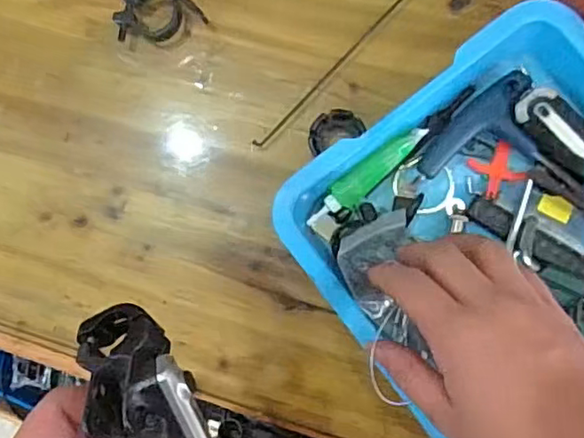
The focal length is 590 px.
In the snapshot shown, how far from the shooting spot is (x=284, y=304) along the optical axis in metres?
0.429

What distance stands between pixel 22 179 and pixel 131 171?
88 millimetres

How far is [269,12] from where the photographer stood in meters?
0.457

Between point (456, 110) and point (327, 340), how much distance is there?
0.178m

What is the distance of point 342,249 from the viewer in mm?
365

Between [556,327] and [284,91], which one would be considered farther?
[284,91]

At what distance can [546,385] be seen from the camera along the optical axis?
27.1 cm

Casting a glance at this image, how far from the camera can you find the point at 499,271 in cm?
31.9

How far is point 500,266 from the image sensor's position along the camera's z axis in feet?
1.056

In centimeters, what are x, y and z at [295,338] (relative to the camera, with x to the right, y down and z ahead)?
(0.2, 8.6, 42.6)

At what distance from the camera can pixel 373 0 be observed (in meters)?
0.454

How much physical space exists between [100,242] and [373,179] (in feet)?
0.677

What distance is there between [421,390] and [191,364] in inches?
7.09

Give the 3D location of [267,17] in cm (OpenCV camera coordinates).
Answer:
(-1.9, -15.2, 45.7)

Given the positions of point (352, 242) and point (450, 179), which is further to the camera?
point (450, 179)

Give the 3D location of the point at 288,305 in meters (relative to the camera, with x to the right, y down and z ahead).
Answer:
(-0.003, 0.062, 0.428)

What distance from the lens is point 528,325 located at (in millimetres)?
290

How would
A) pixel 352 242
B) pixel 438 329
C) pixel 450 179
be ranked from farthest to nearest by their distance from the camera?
1. pixel 450 179
2. pixel 352 242
3. pixel 438 329

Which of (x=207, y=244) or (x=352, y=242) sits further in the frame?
(x=207, y=244)

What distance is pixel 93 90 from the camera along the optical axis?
0.453m

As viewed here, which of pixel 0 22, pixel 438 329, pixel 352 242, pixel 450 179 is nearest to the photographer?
pixel 438 329

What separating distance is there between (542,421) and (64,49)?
409mm

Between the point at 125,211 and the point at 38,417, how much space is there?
222 mm
